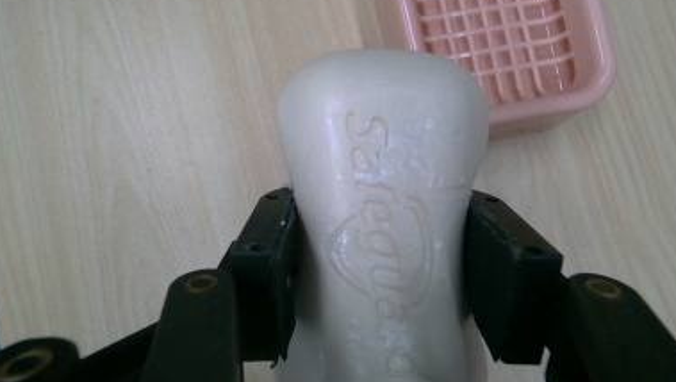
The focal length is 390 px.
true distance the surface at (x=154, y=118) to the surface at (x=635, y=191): 9.3 inches
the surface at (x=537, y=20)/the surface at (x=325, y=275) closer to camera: the surface at (x=325, y=275)
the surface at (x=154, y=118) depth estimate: 7.2 inches
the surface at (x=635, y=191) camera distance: 7.4 inches
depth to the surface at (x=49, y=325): 6.9 inches
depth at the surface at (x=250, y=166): 7.2 inches
